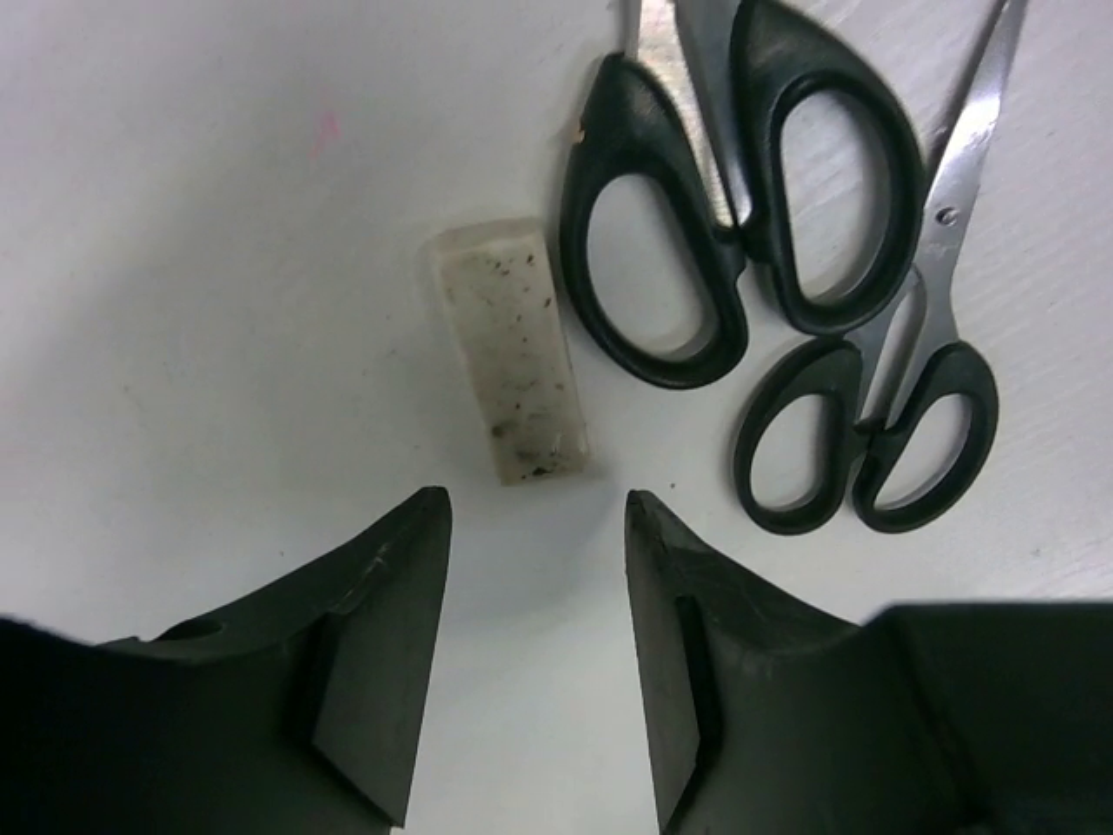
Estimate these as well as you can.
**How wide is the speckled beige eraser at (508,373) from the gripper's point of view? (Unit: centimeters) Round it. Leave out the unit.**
2

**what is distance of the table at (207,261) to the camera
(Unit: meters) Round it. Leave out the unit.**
0.13

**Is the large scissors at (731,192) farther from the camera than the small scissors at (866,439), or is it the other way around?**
small scissors

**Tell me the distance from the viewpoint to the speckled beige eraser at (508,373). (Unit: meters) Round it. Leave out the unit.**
0.13

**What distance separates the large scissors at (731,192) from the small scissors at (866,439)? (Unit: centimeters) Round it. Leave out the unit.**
7

